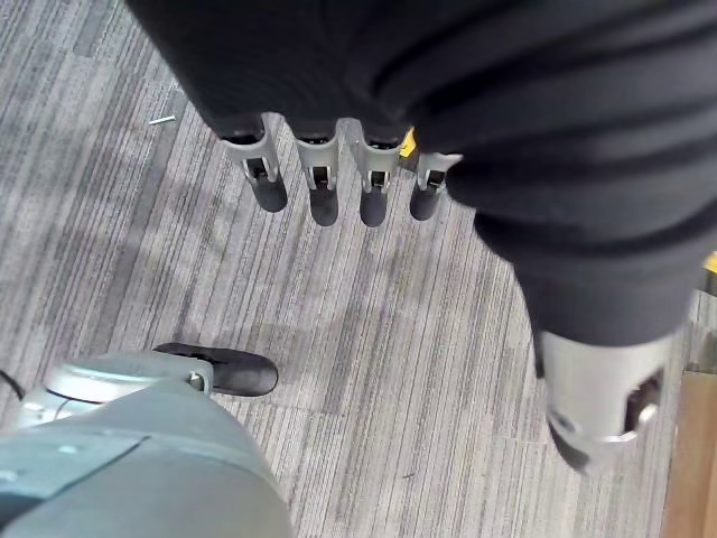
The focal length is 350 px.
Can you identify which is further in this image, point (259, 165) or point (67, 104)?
point (67, 104)

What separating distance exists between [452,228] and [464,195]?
0.641 metres

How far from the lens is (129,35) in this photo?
0.570 metres

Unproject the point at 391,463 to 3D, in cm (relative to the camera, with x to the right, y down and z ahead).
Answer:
(4.6, 30.7, 62.3)

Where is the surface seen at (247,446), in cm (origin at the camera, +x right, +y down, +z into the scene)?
(-6.1, 8.0, 18.0)

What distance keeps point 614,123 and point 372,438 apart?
636 millimetres

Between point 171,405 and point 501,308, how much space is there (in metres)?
0.625

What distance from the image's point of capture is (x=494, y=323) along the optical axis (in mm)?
686

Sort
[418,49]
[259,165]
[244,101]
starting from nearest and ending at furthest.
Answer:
1. [418,49]
2. [244,101]
3. [259,165]

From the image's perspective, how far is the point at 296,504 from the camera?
1.884ft

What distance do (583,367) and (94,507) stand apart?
0.135 m

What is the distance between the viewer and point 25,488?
0.336 feet

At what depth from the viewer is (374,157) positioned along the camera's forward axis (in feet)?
0.494

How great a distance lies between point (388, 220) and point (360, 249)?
79 mm

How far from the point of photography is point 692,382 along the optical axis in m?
0.828

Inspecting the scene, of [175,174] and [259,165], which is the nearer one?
[259,165]

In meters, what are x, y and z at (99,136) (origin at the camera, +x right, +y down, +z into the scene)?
(-0.417, -0.243, 0.544)

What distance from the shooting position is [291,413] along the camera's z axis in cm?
57.9

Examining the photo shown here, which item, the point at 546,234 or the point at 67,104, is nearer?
the point at 546,234

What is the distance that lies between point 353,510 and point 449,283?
1.436 feet

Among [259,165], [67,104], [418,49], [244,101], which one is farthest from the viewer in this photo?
[67,104]

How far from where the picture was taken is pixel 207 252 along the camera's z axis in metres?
0.569

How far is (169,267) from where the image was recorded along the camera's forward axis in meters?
0.556
